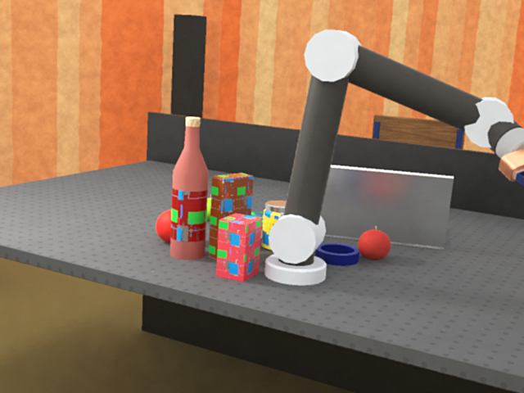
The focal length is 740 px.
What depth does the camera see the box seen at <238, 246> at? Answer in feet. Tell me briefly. Around 4.8 ft.
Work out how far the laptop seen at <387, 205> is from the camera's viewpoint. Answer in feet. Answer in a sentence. I'd say 5.8 ft.
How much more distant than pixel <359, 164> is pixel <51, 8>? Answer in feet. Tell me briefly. by 6.6 ft
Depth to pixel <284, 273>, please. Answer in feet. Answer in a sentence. I'd estimate 4.8 ft.
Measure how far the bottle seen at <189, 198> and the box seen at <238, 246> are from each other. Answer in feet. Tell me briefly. Somewhere around 0.6 ft.
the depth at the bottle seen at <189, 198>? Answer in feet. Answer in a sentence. It's 5.1 ft away.
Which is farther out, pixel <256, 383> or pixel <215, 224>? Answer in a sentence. Pixel <256, 383> is the farther one.
